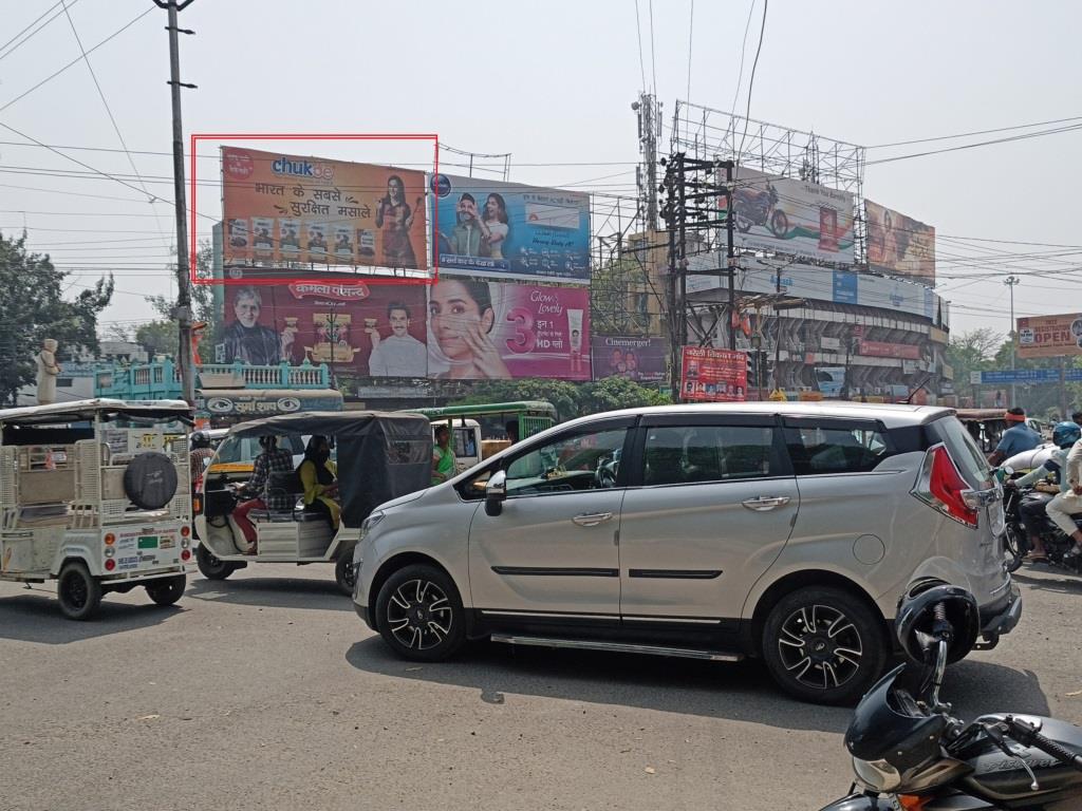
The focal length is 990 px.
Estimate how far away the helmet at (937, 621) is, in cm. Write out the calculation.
Edge pixels: (924, 578), (924, 663)
Real size ≈ 22.5 cm
Size in pixels = 663 - 578 = 85 px
Distance from the camera = focal length × real size / size in pixels = 990 × 22.5 / 85 = 262.1 cm
